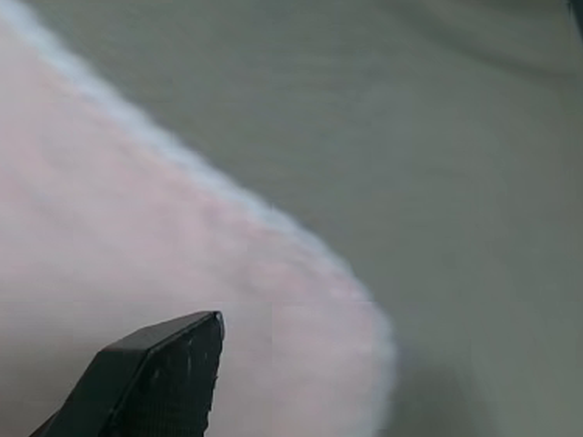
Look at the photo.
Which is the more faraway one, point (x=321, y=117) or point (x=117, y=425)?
Point (x=321, y=117)
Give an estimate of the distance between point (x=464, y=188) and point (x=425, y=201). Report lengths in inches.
Approx. 0.7 inches
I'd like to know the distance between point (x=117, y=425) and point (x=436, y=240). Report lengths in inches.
Approx. 5.2 inches
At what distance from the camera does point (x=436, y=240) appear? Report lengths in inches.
Approx. 7.1 inches
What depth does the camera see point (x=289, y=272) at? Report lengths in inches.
Approx. 6.2 inches
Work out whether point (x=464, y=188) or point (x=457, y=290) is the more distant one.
Point (x=464, y=188)
